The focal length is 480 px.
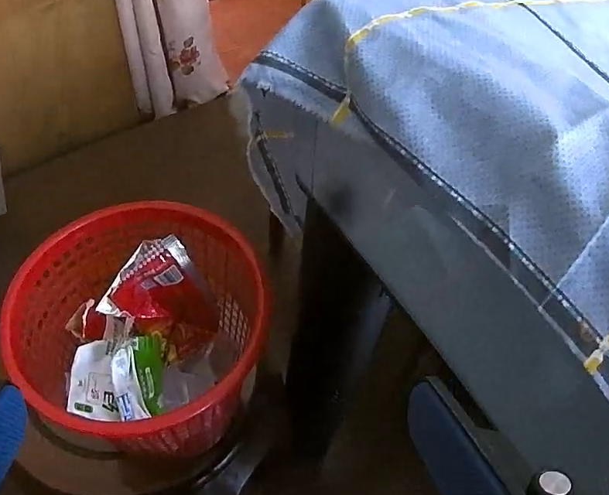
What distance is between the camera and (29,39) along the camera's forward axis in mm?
1195

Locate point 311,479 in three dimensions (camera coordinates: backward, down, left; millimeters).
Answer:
(-751, 395, -24)

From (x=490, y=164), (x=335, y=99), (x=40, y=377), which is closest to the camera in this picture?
(x=490, y=164)

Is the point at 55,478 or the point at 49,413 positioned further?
the point at 55,478

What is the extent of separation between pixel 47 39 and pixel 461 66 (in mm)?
1476

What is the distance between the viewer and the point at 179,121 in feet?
4.94

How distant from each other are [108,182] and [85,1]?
601 mm

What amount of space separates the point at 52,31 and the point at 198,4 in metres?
0.51

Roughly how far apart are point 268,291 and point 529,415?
21.7cm

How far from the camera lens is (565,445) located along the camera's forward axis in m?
0.14

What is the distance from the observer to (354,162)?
218 millimetres

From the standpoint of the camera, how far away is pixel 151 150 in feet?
4.54

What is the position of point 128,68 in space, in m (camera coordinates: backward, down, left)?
(-1.471, -0.621, 0.586)

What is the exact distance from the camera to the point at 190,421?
0.29m

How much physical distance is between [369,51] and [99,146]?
1.39 meters

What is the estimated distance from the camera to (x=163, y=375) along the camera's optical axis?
375 mm

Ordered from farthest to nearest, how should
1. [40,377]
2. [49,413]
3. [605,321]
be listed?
[40,377]
[49,413]
[605,321]

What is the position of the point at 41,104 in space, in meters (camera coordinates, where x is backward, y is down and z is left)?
(-1.356, -0.487, 0.856)

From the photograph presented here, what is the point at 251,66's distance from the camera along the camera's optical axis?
0.23m

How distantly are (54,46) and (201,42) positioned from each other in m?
0.52

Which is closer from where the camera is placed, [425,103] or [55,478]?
[425,103]

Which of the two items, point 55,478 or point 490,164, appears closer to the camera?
point 490,164

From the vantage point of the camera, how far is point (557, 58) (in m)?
0.21
